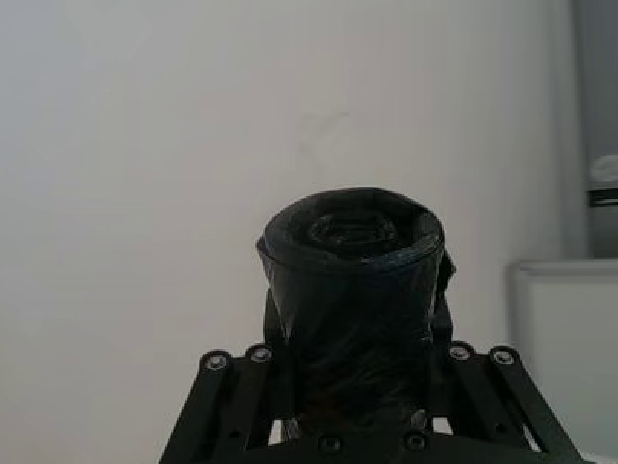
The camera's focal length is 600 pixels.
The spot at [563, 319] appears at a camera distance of 70.9 centimeters.
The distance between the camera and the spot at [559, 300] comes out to 71.2 centimeters.
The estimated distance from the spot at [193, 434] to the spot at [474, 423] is 6.7 centimeters.
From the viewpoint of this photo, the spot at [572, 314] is 70.2 centimeters away.
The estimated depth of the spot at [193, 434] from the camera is 13.9 centimeters.
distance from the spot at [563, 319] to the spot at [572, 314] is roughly 1.3 centimeters
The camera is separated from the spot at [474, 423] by 14.4 centimeters.
